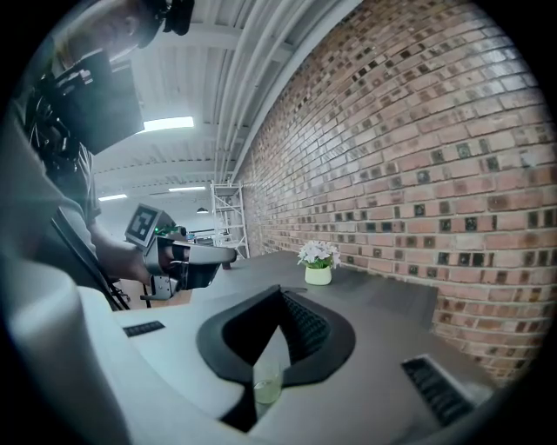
If you measured from the camera, would the spot at [213, 258] or the spot at [381, 224] be closer?
A. the spot at [213, 258]
B. the spot at [381, 224]
A.
If you measured from the camera, would the spot at [198, 167] or the spot at [381, 145] be closer?
A. the spot at [198, 167]
B. the spot at [381, 145]
B.
If you measured from the camera, would the spot at [193, 178] or the spot at [255, 286] be closer?
A. the spot at [193, 178]
B. the spot at [255, 286]
B.
